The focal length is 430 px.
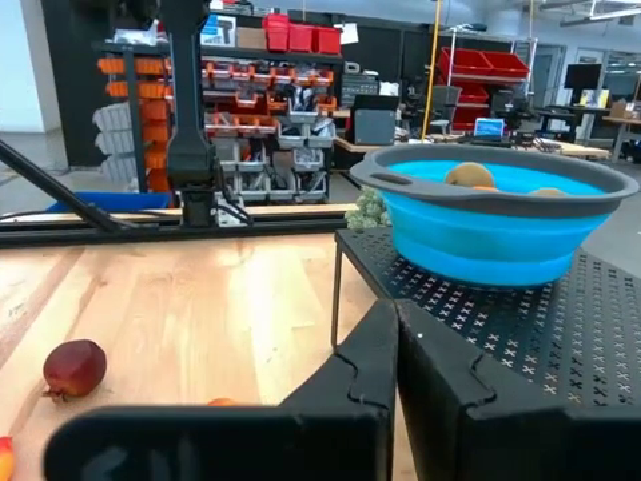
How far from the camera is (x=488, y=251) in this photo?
0.918 ft

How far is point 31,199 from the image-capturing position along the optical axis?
330.1 cm

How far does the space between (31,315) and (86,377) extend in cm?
18.9

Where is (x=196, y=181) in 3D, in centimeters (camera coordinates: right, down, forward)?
(-20.4, -9.9, 73.4)

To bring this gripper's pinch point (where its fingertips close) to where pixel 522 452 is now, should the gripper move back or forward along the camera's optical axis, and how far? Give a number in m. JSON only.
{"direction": "back", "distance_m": 0.068}

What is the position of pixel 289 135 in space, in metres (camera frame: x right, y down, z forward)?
(-0.165, -0.567, 2.357)

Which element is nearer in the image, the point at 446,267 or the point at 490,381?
the point at 490,381

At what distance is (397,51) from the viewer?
4.51 metres

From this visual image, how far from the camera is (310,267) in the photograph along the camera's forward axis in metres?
0.67

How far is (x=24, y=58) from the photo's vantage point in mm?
4167

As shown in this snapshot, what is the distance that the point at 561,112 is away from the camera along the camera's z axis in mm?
4708

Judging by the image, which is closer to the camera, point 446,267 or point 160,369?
point 446,267

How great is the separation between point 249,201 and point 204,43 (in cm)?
81.8

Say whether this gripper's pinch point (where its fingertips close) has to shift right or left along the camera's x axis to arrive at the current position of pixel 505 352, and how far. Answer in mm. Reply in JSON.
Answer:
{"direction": "right", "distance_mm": 88}

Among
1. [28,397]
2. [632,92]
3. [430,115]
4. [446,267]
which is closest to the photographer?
[446,267]

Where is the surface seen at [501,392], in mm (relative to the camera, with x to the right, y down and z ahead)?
(26, 22, 60)

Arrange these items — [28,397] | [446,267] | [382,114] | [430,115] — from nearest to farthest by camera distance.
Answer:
[446,267] < [28,397] < [382,114] < [430,115]

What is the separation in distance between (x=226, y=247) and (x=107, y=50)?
2.23 meters

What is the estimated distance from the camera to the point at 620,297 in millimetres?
306

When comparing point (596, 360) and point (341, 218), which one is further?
point (341, 218)

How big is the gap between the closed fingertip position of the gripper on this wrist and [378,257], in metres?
0.26

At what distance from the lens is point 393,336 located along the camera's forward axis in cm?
8.1

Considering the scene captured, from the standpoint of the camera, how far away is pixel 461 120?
3900 mm

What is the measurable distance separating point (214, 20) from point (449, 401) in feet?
7.90

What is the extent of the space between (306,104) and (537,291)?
7.154ft

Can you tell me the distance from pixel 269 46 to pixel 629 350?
2.23m

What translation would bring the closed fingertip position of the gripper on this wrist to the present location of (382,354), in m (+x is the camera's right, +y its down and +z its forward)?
(-0.007, 0.000, -0.035)
